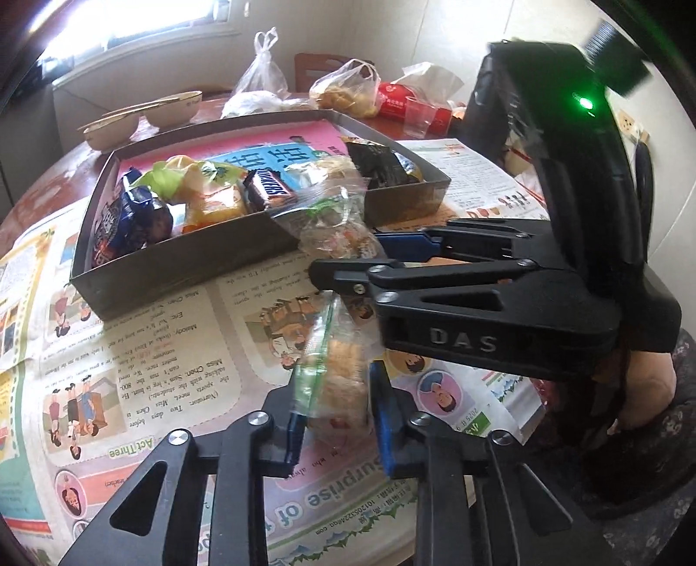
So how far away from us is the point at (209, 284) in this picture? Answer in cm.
15.1 centimeters

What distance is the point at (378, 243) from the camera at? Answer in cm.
14.5 centimeters

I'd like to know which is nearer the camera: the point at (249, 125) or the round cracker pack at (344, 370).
the round cracker pack at (344, 370)

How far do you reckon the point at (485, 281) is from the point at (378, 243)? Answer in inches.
2.7 inches

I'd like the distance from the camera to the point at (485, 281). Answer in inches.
3.5 inches

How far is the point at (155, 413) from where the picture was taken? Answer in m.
0.099 meters

